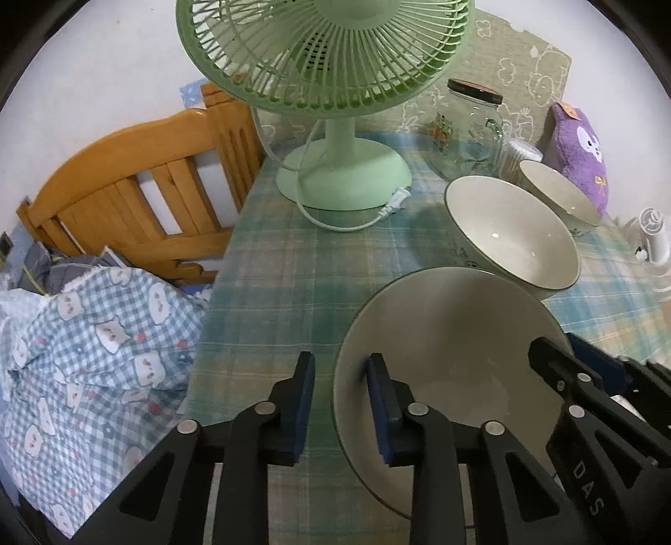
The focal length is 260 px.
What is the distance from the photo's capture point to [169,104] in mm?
273

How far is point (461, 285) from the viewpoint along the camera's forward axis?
4.98 inches

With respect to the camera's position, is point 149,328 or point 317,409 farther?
point 149,328

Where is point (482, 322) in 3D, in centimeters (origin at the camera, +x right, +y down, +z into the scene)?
(8.2, 1.7, 12.9)

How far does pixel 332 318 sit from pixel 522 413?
146mm

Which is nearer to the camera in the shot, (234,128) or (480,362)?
(480,362)

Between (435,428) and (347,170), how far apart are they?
0.275m

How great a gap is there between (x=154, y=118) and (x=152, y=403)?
48.8 cm

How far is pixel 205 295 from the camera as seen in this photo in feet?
1.674

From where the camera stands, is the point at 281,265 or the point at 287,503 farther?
the point at 281,265

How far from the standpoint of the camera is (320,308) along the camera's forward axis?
0.643 ft

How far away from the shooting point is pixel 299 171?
0.269 meters

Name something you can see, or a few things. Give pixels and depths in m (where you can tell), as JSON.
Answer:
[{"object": "green fan", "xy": [327, 55]}, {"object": "plate", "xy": [445, 356], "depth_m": 0.139}, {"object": "glass jar", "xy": [466, 130]}]

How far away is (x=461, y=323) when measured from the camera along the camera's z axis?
133mm

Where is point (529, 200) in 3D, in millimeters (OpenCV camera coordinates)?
(174, -84, 176)

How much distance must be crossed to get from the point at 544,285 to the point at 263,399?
9.09 inches

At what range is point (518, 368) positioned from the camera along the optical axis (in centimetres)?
11.9

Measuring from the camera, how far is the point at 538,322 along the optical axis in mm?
108
